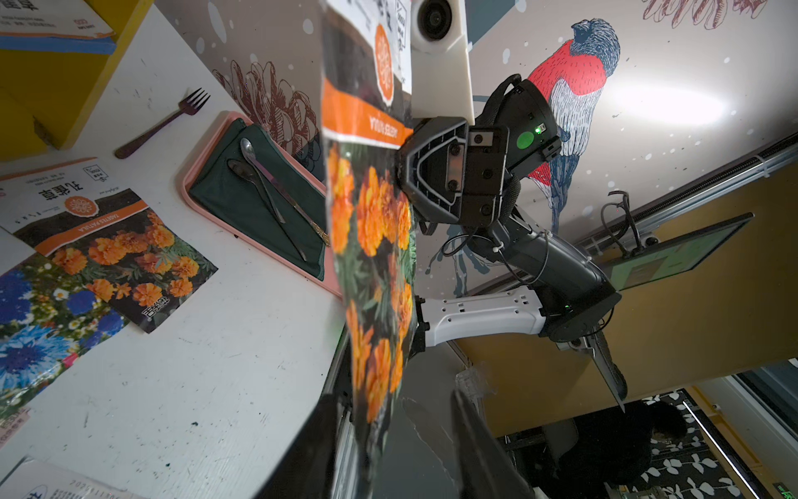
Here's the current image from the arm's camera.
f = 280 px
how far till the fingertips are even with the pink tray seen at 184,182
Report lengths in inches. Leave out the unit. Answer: 12.5
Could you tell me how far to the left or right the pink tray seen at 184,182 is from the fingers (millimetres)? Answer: left 289
